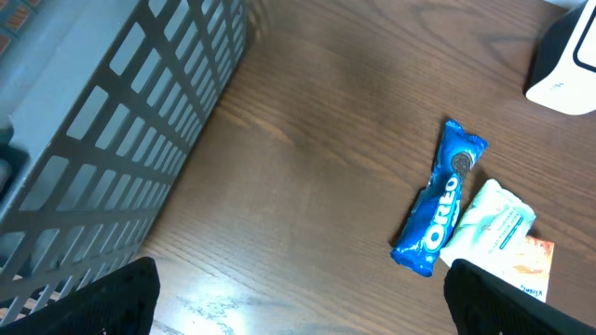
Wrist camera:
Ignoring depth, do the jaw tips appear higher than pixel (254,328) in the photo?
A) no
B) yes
B
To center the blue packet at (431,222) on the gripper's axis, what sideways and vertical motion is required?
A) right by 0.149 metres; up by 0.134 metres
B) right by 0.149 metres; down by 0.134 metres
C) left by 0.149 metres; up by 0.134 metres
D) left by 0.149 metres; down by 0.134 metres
B
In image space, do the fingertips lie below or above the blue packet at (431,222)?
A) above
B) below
B
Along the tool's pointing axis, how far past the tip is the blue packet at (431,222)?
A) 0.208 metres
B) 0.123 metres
A
